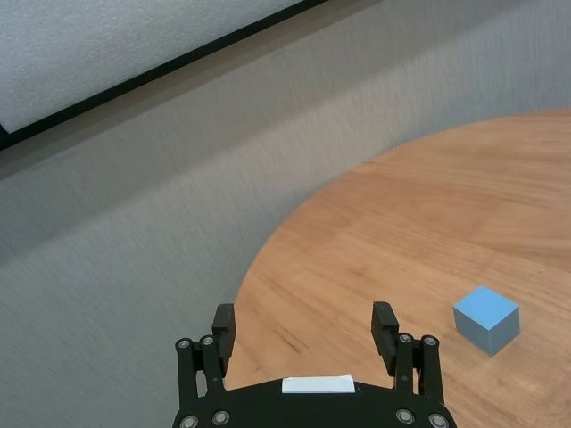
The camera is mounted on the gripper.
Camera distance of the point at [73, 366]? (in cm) Roughly 52.3 centimetres
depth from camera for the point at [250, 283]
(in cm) Roughly 42.1 centimetres
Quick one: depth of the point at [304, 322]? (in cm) Roughly 34.0 centimetres
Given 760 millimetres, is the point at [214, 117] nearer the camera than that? Yep
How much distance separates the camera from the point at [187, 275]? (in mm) Roughly 536 millimetres
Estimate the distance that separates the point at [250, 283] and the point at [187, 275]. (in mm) Roughly 157 millimetres
